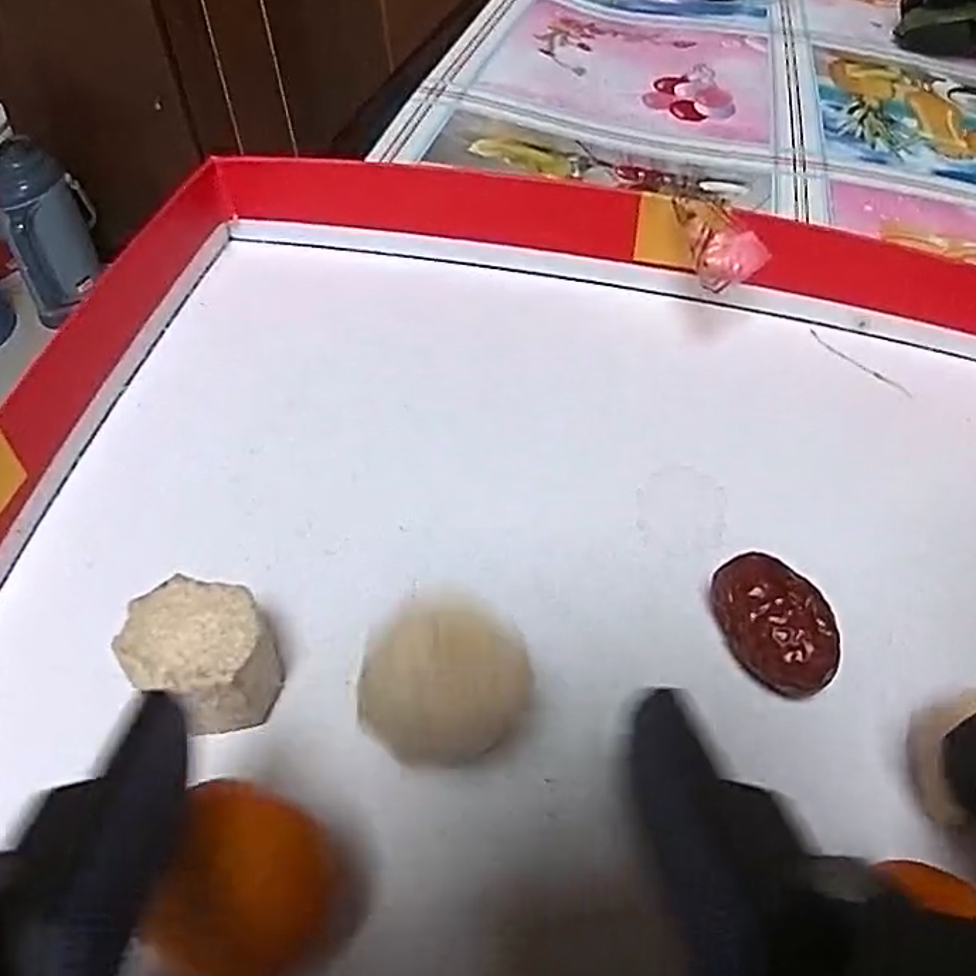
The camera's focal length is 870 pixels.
Judging by the image, how wide do you think the pale chunk is?
1) 3 cm
2) 5 cm
Answer: 1
Give the 3D distance separating the dark red date seen at (775,625) and the red tray seen at (414,179).
1) 15 cm
2) 25 cm
Answer: 1
Give me the depth of the orange.
1) 3 cm
2) 6 cm
3) 11 cm
4) 20 cm
Answer: 3
i need the depth for the red tray
1) 9 cm
2) 6 cm
3) 14 cm
4) 22 cm
Answer: 4
Find the distance between the pale chunk and the camera.
1) 7 cm
2) 13 cm
3) 2 cm
4) 3 cm
Answer: 2
